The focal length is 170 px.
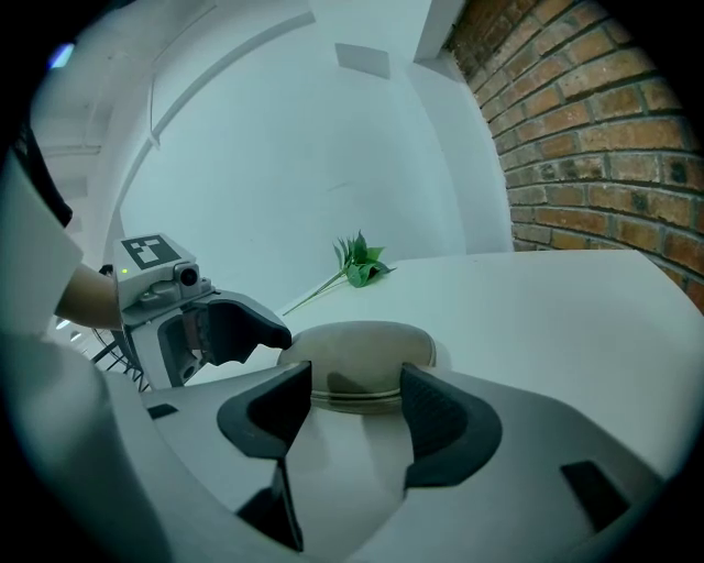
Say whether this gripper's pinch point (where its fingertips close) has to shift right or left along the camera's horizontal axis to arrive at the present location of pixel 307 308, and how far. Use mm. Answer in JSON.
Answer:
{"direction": "left", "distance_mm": 104}

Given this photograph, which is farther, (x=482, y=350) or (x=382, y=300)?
(x=382, y=300)

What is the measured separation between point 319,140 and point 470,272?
707 millimetres

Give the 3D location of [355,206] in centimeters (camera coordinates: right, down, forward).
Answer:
(0.7, -29.6, 62.1)

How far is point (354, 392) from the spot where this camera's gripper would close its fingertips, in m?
0.035

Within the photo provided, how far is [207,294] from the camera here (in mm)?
146

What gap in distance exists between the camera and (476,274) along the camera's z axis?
0.253m

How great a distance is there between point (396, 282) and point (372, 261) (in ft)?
0.371

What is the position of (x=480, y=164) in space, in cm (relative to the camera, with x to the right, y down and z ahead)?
(41.0, -38.1, 39.6)

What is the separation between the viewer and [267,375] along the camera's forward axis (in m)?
0.083

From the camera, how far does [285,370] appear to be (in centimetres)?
9.4

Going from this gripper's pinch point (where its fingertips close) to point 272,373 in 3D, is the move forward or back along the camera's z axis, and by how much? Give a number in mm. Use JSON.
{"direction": "back", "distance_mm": 20}

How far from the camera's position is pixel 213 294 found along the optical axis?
15.4 cm

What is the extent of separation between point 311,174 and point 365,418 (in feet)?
2.447

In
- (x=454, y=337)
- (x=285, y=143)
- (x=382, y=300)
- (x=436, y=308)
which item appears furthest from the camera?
(x=285, y=143)

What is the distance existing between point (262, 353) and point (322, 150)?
0.716 metres

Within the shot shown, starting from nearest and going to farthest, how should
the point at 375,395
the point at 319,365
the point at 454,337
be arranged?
1. the point at 375,395
2. the point at 319,365
3. the point at 454,337

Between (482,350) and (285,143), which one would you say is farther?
(285,143)

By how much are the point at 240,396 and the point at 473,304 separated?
251 mm

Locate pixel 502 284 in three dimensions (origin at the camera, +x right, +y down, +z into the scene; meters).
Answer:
(0.221, 0.004, 0.200)

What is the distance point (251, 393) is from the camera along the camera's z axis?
0.061 metres

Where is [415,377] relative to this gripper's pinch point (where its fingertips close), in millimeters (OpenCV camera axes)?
(43, 5, -19)

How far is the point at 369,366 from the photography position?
0.120 m

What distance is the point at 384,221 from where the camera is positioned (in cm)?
63.1

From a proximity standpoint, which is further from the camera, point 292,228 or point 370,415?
point 292,228

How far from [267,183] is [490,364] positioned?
2.825 ft

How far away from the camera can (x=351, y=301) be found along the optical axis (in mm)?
335
